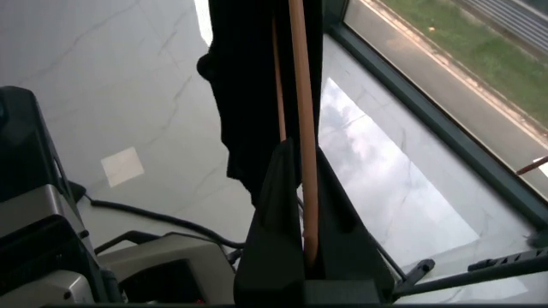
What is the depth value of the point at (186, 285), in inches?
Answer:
30.1 in.
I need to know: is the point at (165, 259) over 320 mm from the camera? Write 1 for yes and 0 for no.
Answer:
1
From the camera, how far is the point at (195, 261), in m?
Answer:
0.780 m.
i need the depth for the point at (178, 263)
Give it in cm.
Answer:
77.5 cm.
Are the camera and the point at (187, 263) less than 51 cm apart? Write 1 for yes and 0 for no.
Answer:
0
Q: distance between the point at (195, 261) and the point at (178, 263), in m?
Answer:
0.048 m.
